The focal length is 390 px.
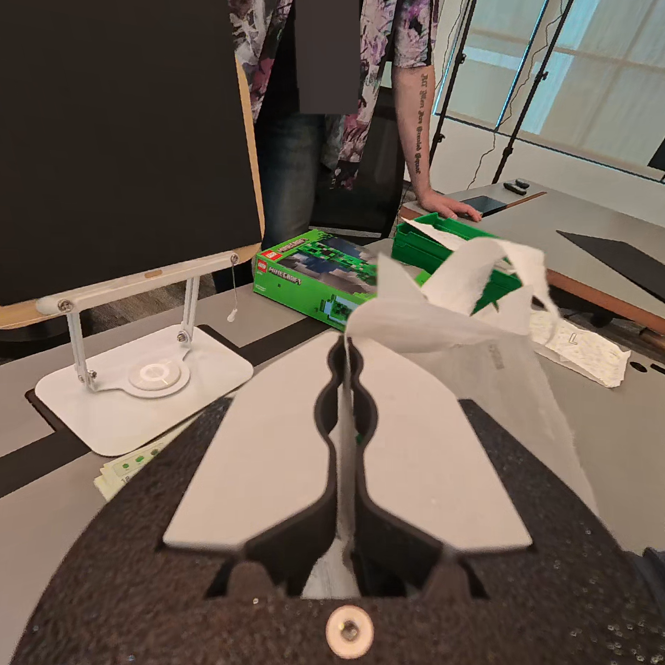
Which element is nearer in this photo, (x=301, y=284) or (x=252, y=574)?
(x=252, y=574)

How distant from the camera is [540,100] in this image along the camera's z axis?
377.7 cm

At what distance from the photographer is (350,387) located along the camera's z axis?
0.123 m

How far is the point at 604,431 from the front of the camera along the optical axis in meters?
0.605

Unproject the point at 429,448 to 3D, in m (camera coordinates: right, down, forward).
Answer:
(0.021, 0.025, 0.079)

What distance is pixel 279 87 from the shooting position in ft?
3.259

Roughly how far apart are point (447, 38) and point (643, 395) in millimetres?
4481

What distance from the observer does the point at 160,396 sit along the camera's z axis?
490mm

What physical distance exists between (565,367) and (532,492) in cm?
80.3

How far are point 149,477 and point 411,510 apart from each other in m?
0.050

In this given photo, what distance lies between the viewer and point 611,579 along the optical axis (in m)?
0.055

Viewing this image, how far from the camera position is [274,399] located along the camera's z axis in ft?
0.310

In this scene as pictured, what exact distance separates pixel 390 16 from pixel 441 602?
1.176 m

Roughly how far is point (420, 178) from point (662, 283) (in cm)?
69.3

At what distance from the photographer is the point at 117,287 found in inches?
14.96

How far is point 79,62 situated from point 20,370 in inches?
14.08

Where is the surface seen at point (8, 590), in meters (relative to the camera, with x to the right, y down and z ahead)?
(-0.259, 0.209, 0.302)

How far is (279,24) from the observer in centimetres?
86.7

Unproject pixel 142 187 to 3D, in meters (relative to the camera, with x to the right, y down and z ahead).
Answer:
(-0.183, -0.136, 0.397)
